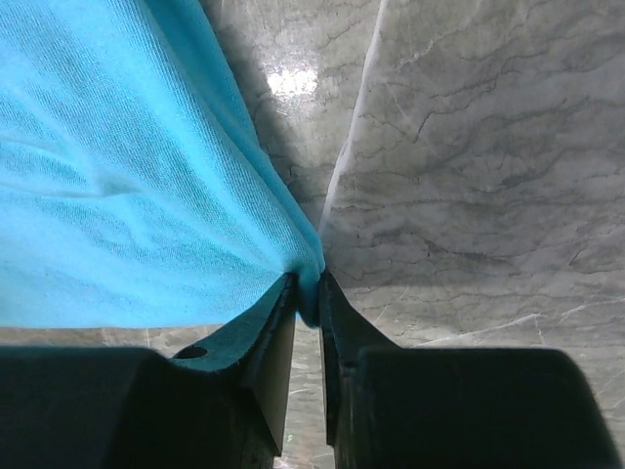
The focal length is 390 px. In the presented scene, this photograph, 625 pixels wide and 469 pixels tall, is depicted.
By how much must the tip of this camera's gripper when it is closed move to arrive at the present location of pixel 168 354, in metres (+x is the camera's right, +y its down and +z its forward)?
(-0.085, 0.054, 0.077)

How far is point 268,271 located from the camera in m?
0.14

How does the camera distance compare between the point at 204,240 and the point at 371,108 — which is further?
the point at 204,240

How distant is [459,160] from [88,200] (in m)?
0.12

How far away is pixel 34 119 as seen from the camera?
4.14 inches

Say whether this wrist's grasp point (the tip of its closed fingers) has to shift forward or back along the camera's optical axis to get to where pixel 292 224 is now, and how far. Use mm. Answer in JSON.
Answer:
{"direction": "back", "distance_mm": 29}

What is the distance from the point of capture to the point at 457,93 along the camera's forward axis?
0.301ft

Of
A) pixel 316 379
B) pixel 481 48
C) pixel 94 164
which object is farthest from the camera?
pixel 316 379

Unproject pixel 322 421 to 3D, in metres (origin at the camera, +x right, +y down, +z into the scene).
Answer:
(0.001, 0.124, 0.251)

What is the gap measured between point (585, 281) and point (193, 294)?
0.14 meters

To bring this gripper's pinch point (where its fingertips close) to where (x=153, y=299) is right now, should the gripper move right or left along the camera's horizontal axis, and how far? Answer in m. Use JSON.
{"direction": "left", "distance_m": 0.065}

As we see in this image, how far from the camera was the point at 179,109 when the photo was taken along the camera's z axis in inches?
3.71

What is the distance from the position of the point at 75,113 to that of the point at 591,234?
0.15 meters

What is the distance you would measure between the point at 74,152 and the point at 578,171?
138 millimetres

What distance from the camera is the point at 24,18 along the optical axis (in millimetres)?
87

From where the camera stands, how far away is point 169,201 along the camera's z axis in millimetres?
120

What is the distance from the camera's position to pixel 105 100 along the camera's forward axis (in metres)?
0.10

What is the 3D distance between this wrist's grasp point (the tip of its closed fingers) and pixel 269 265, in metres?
0.02

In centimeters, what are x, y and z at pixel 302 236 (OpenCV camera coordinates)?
(-0.6, 0.1, 12.6)

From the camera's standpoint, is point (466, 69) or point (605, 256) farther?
point (605, 256)

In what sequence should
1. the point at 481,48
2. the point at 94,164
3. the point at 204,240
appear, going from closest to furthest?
the point at 481,48, the point at 94,164, the point at 204,240

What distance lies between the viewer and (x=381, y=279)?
0.470 feet

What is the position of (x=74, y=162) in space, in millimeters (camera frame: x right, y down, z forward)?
(-74, -21, 114)

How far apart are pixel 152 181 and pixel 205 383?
0.09m

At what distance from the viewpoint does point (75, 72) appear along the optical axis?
3.70 inches

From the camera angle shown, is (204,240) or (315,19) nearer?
(315,19)
